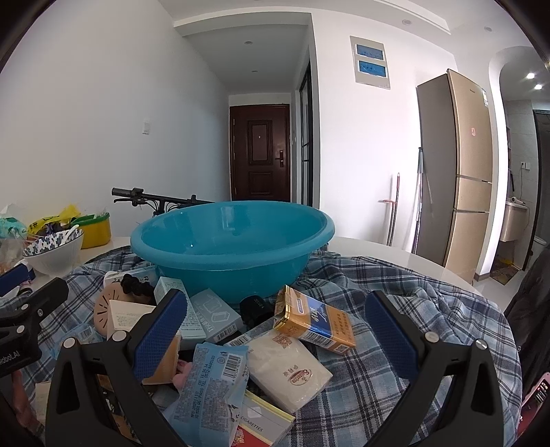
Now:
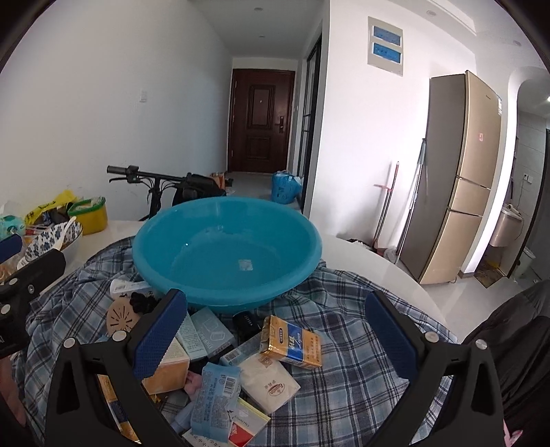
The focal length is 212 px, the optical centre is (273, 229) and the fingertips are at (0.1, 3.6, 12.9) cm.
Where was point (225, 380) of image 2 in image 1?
[226, 359]
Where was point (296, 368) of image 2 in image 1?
[323, 352]
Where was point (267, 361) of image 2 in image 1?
[284, 340]
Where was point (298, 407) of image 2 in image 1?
[333, 403]
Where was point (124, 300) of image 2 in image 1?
[116, 284]
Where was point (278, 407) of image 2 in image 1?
[304, 403]
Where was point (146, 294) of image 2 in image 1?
[141, 279]
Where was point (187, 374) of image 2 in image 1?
[178, 362]
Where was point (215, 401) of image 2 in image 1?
[210, 386]
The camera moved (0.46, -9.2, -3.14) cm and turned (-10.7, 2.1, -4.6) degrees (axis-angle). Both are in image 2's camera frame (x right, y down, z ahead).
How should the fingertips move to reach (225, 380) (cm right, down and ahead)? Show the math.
Same point in image 1: (226, 359)
Lens distortion: too large to triangulate
Estimated depth ≈ 17.6 cm
Right of the camera ≈ -5.0 cm
Down from the camera ≈ 15.8 cm
From the fingertips = (right, down, depth) - fingertips = (-5.0, 15.8, 17.6) - (0.1, 3.6, 12.9) = (-5.1, 12.2, 4.7) cm
Between the fingers? no
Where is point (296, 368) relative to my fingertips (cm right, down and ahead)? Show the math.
Same point in image 1: (323, 352)
Lens distortion: too large to triangulate
Estimated depth ≈ 24.2 cm
Right of the camera ≈ 3.0 cm
Down from the camera ≈ 18.9 cm
From the fingertips = (right, down, depth) - fingertips = (3.0, 18.9, 24.2) - (0.1, 3.6, 12.9) = (2.9, 15.3, 11.3) cm
Between the fingers? no
